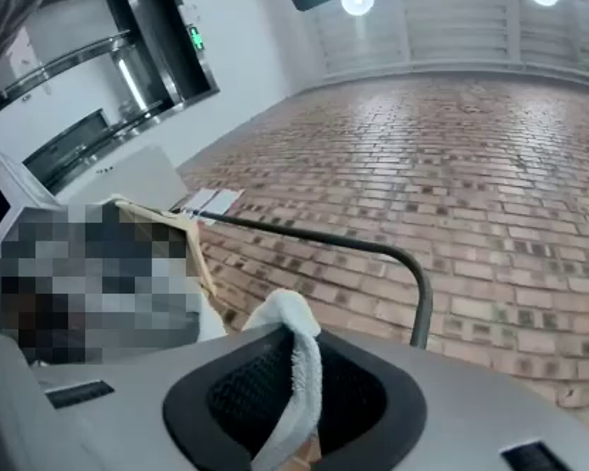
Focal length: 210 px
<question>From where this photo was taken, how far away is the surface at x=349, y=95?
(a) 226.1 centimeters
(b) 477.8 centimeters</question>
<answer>(a)</answer>
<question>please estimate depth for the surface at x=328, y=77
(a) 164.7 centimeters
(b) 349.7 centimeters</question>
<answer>(b)</answer>
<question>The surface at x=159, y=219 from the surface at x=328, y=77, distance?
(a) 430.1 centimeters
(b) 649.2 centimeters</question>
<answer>(a)</answer>
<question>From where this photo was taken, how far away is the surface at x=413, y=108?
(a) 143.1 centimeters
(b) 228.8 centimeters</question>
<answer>(a)</answer>
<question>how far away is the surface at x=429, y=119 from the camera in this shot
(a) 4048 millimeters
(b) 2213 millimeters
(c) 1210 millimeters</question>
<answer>(c)</answer>
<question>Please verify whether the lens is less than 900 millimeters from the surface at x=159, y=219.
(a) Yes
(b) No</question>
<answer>(a)</answer>
